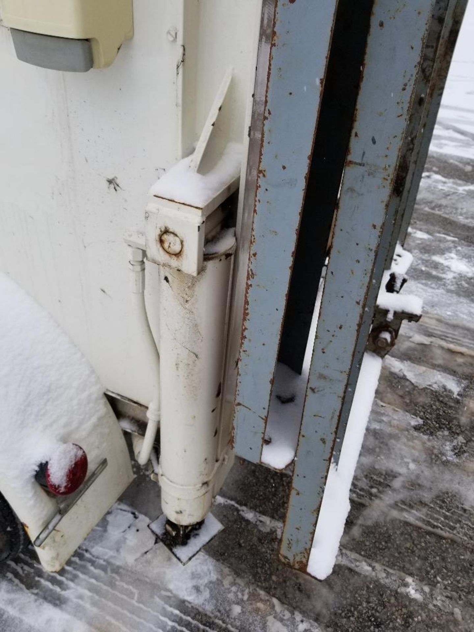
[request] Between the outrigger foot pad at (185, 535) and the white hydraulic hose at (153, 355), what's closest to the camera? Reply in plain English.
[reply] In the depth comparison of the outrigger foot pad at (185, 535) and the white hydraulic hose at (153, 355), the closer one is the white hydraulic hose.
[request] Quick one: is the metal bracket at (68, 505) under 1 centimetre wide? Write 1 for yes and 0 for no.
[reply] 0
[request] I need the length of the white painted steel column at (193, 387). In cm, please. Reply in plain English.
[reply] The physical length of the white painted steel column at (193, 387) comes to roughly 54.7 centimetres.
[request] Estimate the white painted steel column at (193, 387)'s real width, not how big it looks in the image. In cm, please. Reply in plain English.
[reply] From the image, the width of the white painted steel column at (193, 387) is estimated at 12.0 centimetres.
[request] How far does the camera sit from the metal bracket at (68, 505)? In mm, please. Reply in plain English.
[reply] In camera coordinates, the metal bracket at (68, 505) has a depth of 1698 millimetres.
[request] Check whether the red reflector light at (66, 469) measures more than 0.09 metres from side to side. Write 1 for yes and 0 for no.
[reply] 1
